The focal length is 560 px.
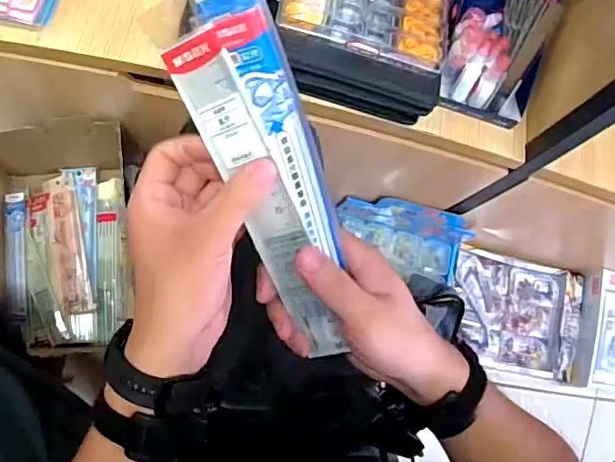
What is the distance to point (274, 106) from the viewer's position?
0.29 metres

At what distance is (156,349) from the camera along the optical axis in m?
0.29

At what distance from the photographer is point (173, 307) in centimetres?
29.2

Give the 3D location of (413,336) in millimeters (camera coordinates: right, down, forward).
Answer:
(66, 62, 331)

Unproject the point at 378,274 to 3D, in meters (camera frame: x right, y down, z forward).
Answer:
(0.042, 0.025, 0.328)

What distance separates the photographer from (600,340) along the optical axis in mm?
1010

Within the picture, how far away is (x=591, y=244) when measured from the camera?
1065 millimetres

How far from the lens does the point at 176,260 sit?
0.29 metres

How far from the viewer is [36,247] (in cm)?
84.5

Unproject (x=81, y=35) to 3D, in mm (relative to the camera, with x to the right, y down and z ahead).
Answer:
(-242, -217, 556)

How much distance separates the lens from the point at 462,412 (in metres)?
0.35

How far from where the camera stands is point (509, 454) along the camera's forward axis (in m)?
0.37
